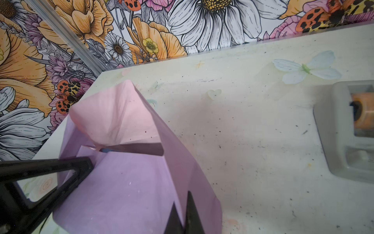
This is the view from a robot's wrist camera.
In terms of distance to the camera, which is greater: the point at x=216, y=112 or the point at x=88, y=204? the point at x=216, y=112
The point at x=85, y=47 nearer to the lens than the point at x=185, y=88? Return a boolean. false
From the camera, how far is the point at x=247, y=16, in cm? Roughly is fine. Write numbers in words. thirty-six centimetres
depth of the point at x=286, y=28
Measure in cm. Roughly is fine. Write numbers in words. thirty-five centimetres
